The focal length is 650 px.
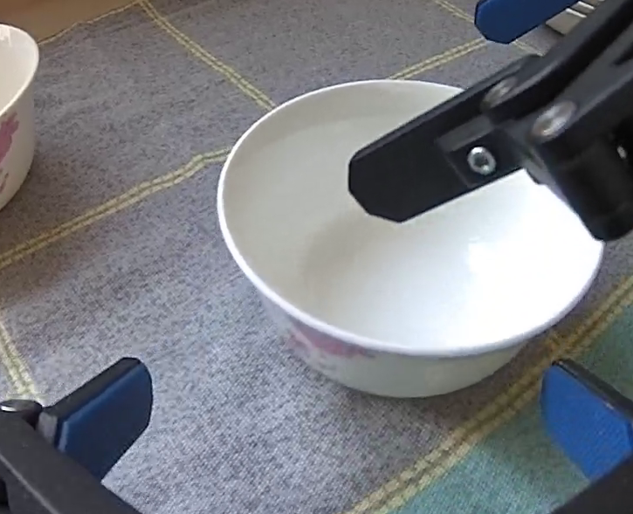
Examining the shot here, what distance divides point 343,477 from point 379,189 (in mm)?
88

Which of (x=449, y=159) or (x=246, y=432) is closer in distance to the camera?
(x=449, y=159)

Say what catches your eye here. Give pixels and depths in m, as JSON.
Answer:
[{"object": "grey checked cloth", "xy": [147, 289], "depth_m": 0.228}, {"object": "white bowl", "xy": [407, 256], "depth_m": 0.220}]

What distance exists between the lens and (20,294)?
0.22m

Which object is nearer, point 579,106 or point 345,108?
point 579,106

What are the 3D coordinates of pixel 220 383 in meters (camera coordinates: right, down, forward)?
(-0.030, 0.040, 0.202)

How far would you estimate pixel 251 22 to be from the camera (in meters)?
0.36

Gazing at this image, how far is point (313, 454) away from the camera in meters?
0.19

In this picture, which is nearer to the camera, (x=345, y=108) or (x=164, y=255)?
(x=345, y=108)

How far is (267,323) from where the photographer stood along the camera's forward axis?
8.56 inches

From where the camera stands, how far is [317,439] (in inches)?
7.45

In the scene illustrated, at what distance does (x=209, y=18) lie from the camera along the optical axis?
0.37 metres

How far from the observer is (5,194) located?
236 mm

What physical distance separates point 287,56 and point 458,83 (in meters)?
0.09

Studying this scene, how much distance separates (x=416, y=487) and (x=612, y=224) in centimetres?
12.2

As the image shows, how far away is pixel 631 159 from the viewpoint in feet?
0.26

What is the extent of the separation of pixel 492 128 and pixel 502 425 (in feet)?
0.38

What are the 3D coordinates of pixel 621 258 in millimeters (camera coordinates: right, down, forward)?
(120, 2, 237)
